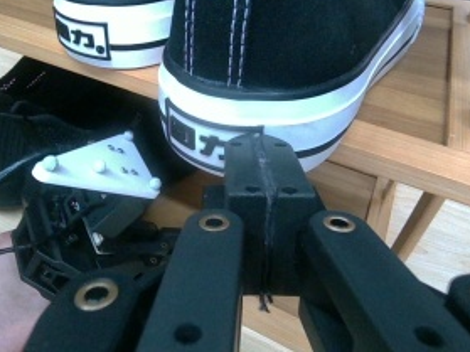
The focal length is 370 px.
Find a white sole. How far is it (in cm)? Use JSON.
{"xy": [113, 36], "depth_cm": 17.5}
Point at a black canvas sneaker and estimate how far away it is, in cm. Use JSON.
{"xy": [297, 21], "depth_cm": 13.2}
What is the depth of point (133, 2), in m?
0.17
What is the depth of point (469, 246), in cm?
33.8
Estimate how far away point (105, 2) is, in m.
0.17
